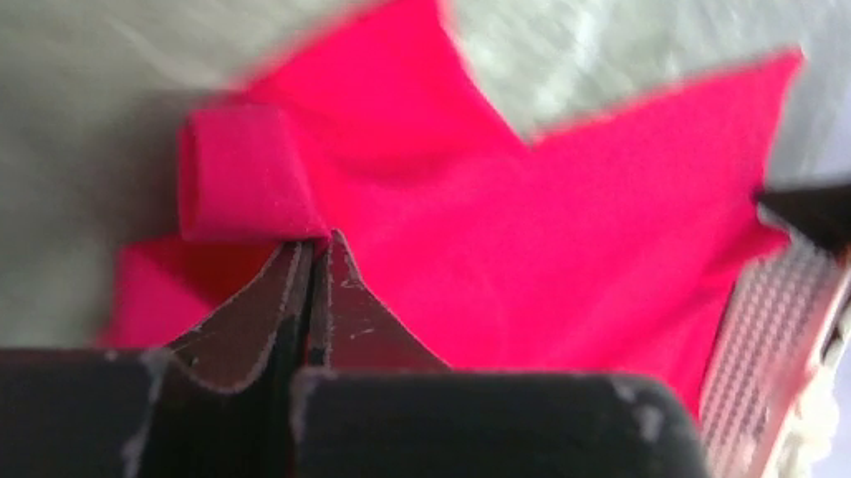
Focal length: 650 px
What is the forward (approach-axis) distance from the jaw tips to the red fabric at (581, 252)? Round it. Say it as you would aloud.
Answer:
Four inches.
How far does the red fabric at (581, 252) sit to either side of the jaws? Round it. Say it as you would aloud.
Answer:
Right by five inches.
